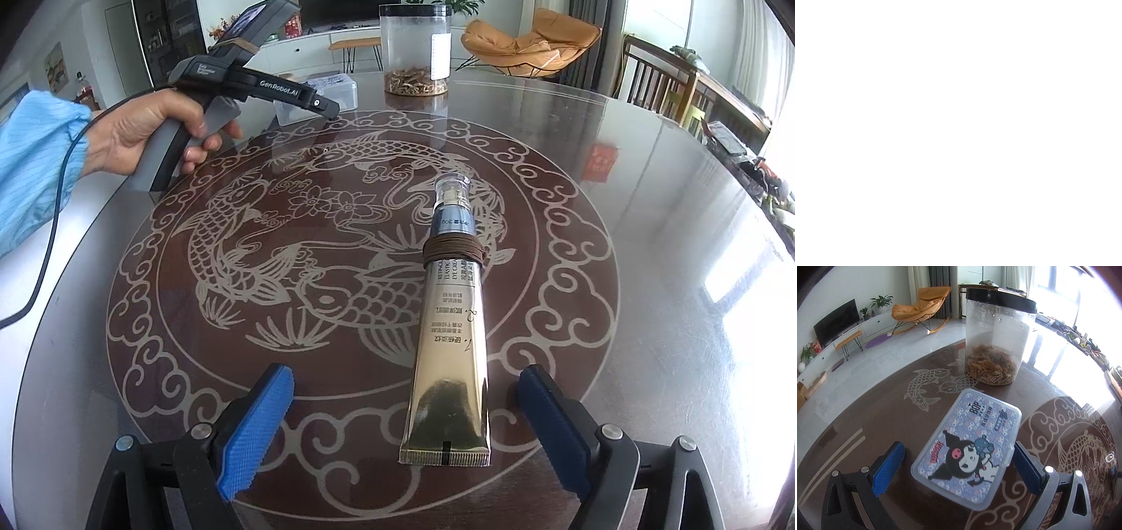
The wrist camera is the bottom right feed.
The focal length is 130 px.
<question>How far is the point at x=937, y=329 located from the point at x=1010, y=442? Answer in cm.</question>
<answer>Around 190.5 cm</answer>
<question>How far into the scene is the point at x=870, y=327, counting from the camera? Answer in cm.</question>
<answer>Around 144.7 cm</answer>
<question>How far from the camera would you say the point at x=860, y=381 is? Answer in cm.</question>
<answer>Around 101.7 cm</answer>
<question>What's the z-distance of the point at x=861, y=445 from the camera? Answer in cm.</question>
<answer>Around 11.7 cm</answer>
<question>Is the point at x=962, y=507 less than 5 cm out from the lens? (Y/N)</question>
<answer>N</answer>
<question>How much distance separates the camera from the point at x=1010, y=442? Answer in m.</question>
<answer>Around 0.090 m</answer>
